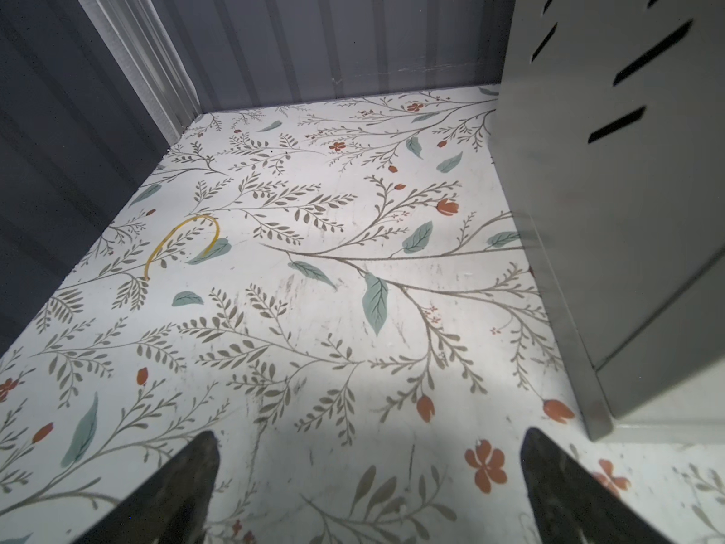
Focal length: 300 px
**Question:** The spot at column 218, row 384 nearer to the lens than the spot at column 621, row 21? True or false?
**Answer:** false

**Question:** Tell me how far into the scene the spot at column 410, row 62 sits, measured from the camera. (in cm)
**Answer:** 35.6 cm

**Question:** distance from camera to the spot at column 392, row 391 in cm?
**Answer:** 14.8 cm

**Question:** Depth reading at the spot at column 196, row 414 in cm?
**Answer:** 15.5 cm

**Question:** What's the camera depth reading for the spot at column 120, row 484 in cm?
**Answer:** 14.1 cm

**Question:** What's the depth of the spot at column 495, row 226 in this frame in cm?
**Answer:** 20.1 cm

**Question:** How far is the spot at column 196, row 414 from the spot at column 218, row 384 in cm?
**Answer:** 1.6 cm

